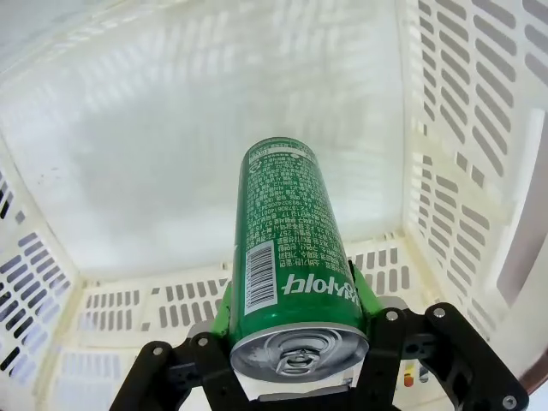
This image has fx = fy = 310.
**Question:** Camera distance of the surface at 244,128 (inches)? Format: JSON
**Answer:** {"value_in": 9}

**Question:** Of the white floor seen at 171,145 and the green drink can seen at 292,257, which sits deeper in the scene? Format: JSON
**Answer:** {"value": "white floor"}

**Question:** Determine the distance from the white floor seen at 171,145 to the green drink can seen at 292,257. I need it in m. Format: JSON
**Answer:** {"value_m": 0.16}

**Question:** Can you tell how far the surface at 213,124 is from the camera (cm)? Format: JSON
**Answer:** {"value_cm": 22}

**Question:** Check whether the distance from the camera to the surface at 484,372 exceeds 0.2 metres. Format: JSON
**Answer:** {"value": false}

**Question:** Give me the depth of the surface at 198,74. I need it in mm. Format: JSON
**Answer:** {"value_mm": 200}

